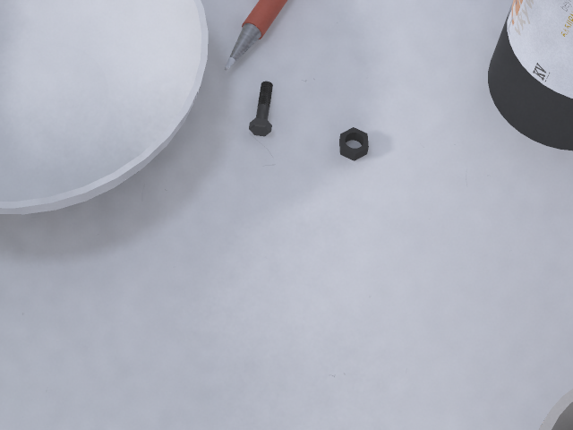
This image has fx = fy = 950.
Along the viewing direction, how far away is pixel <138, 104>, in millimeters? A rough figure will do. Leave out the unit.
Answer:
451
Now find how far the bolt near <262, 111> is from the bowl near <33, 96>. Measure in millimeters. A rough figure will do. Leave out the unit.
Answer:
111
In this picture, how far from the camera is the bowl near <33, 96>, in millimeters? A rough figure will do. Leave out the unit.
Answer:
454
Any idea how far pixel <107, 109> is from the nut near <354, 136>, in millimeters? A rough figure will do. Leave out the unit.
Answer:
118
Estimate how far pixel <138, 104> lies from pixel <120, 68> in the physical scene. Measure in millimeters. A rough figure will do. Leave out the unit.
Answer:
24
